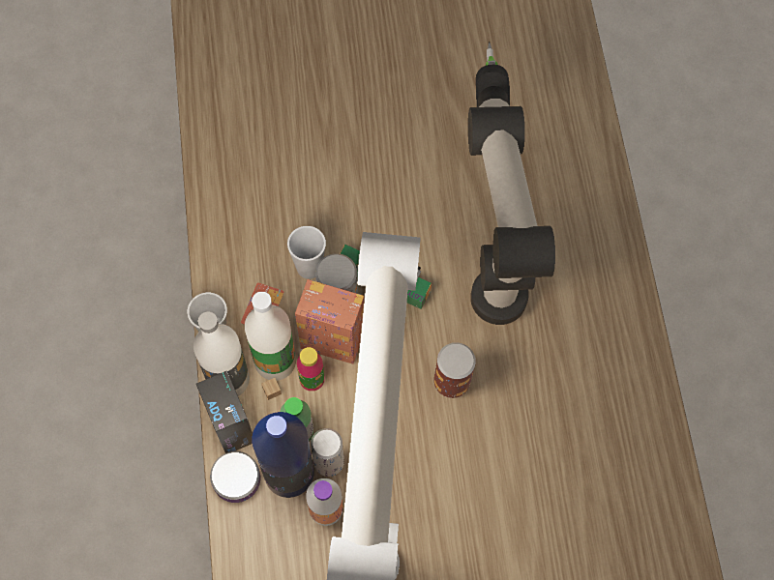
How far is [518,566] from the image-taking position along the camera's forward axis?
203.1cm

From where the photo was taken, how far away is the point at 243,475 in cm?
204.8

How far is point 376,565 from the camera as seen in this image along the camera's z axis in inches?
58.65

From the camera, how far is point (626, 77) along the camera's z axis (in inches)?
130.42

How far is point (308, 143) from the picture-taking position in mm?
2331

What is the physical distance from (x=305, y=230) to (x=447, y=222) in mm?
290

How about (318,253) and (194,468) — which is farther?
(194,468)

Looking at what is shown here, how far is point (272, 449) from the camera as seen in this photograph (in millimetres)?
1830

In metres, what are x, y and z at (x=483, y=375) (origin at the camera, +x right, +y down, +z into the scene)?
(0.175, 0.155, 2.158)

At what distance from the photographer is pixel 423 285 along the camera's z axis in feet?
7.16

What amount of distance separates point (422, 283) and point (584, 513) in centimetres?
50.2

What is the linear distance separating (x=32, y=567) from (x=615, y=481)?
1453 millimetres

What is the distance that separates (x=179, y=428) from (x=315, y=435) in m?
1.03

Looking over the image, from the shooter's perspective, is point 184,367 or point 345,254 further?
point 184,367

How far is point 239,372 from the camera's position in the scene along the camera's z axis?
2.04 metres

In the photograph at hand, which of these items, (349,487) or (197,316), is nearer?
(349,487)

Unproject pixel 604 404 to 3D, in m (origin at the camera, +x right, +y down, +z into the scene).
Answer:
(0.391, 0.206, 2.141)
